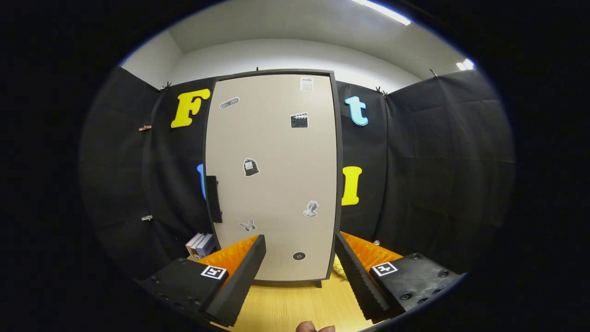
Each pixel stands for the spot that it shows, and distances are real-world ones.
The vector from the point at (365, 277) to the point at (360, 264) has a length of 1.7 cm.
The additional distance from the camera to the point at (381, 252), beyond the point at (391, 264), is 2.4 cm.
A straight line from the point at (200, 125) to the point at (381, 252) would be 97.8 cm long.
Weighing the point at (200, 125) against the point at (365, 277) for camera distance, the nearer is the point at (365, 277).
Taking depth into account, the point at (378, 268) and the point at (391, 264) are 1.0 cm apart.
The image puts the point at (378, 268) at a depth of 6.2 cm.
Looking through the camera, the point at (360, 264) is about 7.9 cm away.
